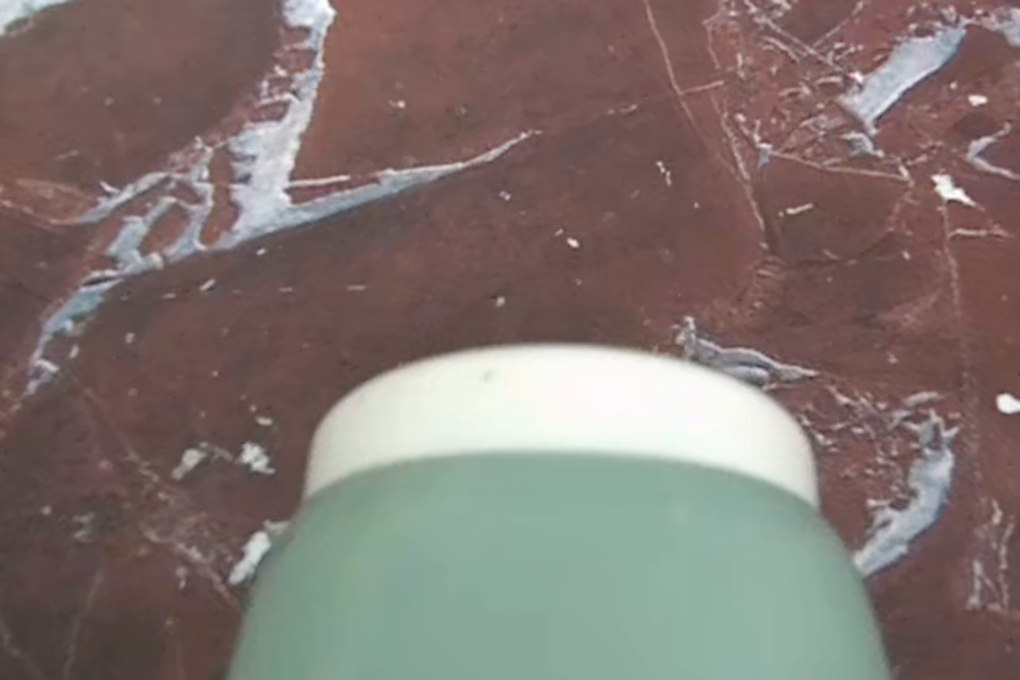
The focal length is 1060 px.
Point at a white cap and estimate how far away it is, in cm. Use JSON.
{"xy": [608, 397], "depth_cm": 8.7}
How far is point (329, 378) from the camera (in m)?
0.174
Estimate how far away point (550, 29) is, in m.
0.211
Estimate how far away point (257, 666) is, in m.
0.083
